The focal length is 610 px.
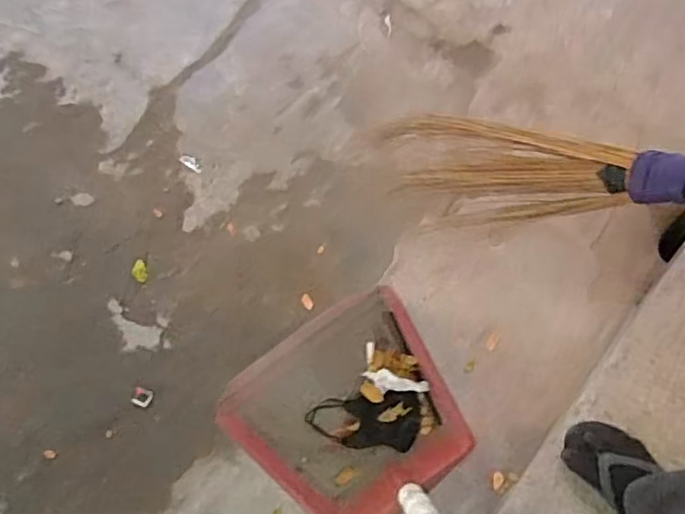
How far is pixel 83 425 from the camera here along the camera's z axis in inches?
43.05

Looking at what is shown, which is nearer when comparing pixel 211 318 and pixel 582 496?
pixel 582 496

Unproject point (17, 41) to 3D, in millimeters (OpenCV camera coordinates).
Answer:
(-717, -475, 1344)

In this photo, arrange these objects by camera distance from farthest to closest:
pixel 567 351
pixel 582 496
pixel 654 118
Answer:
pixel 654 118, pixel 567 351, pixel 582 496

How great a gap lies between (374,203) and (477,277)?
24.4 cm

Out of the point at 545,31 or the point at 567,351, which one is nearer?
the point at 567,351

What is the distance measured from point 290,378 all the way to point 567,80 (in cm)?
92.3

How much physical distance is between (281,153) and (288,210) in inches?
5.14

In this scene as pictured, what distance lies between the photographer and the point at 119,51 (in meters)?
1.335

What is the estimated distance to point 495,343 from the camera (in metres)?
1.131

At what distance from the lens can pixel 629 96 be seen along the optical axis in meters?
1.303

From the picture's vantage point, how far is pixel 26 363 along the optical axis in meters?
1.126

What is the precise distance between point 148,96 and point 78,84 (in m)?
0.161

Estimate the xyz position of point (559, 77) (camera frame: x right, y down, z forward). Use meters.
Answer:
(0.461, -0.383, 1.300)

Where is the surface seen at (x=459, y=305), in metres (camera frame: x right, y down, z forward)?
(0.220, 0.091, 1.149)

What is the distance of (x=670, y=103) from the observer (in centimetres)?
130.0

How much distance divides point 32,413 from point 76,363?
113 mm

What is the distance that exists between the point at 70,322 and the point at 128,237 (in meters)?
0.192

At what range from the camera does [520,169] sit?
0.724 metres

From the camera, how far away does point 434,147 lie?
88.1 centimetres

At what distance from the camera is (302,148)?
4.153 ft

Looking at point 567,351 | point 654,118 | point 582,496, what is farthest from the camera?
point 654,118

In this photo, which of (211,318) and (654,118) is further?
(654,118)
